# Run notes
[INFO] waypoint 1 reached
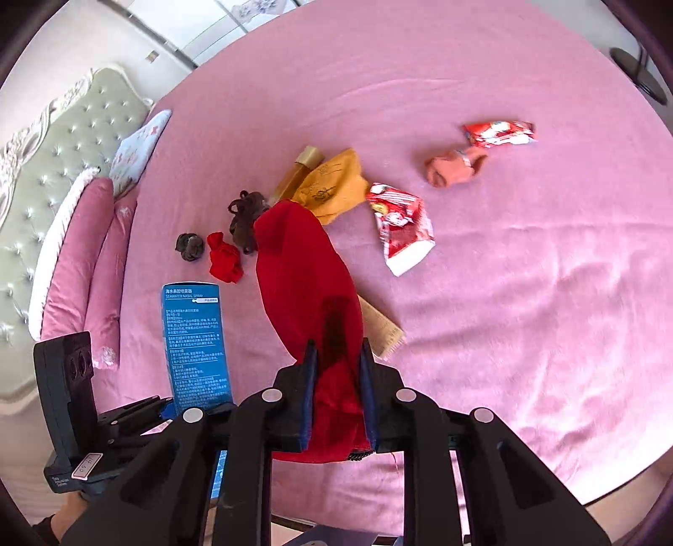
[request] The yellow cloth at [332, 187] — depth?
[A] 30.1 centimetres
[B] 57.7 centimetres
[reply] [A]
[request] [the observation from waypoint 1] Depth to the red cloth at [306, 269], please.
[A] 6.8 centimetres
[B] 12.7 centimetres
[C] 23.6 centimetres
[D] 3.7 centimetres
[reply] [B]
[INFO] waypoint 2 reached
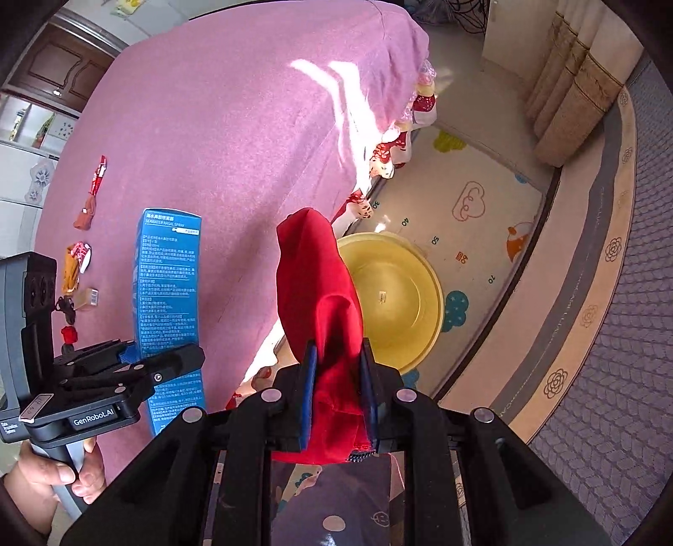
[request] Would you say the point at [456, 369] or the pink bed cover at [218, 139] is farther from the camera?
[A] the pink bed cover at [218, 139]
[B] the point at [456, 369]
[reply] [B]
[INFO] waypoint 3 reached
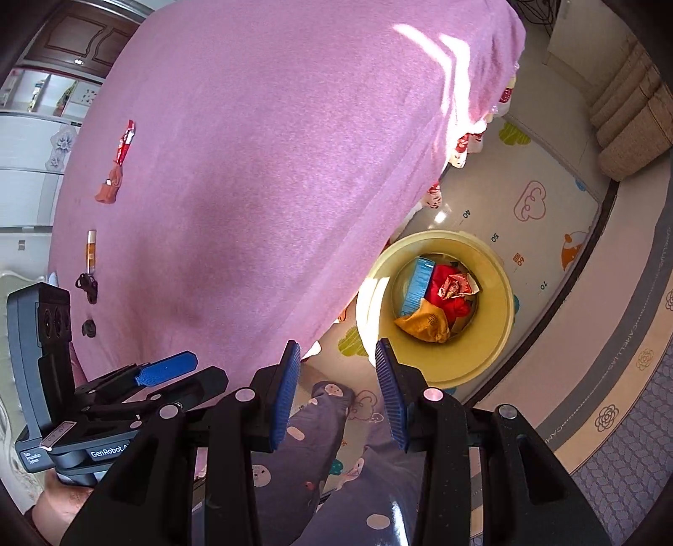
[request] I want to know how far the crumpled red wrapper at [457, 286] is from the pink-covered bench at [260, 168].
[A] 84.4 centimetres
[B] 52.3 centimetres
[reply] [B]
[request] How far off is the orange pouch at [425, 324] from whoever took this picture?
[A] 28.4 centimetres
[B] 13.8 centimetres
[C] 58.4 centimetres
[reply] [C]
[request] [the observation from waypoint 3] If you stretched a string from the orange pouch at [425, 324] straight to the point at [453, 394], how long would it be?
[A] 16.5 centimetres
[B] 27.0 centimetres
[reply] [B]
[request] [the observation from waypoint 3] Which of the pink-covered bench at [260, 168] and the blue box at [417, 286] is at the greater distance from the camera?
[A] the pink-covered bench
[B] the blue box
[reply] [B]
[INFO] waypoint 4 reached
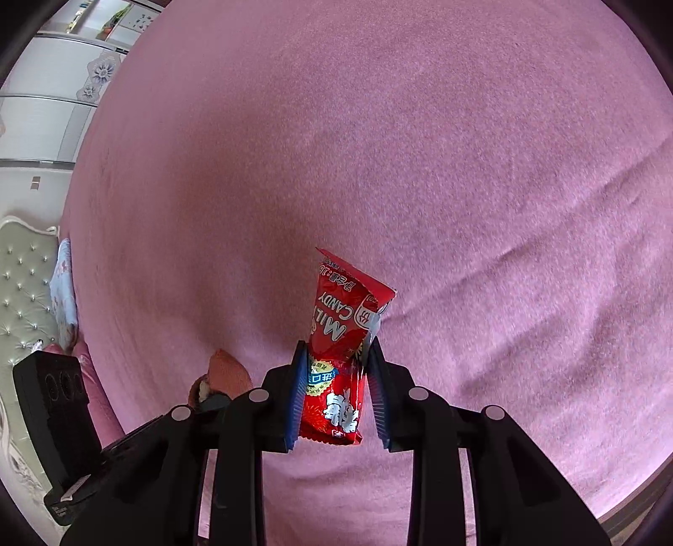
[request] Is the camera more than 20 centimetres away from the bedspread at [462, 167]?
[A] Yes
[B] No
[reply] [B]
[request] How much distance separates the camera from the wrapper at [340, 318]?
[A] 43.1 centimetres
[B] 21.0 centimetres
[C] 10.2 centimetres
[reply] [C]
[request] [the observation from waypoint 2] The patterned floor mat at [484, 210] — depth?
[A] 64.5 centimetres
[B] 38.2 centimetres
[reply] [A]
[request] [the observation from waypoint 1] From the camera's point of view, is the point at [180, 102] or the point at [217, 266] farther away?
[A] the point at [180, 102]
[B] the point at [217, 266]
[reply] [A]
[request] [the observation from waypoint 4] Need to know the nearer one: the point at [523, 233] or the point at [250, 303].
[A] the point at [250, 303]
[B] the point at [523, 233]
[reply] [B]
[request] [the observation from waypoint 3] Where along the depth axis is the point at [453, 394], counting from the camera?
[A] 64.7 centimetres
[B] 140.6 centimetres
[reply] [A]
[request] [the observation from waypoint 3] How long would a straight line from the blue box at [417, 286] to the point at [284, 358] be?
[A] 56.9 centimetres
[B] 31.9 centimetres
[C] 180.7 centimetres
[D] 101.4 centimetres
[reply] [A]
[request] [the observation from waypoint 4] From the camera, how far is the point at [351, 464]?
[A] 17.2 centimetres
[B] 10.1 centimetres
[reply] [A]
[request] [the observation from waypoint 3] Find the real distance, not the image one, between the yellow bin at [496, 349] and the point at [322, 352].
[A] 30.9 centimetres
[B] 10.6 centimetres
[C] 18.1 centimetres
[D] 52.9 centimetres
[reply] [D]
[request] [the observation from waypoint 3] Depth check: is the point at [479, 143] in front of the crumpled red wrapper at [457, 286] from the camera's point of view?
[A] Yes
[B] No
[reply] [A]
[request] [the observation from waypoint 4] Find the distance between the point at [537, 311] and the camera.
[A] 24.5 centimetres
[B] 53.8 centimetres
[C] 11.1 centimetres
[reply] [C]
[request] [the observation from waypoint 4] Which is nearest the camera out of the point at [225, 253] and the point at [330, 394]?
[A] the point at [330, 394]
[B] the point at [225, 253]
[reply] [A]
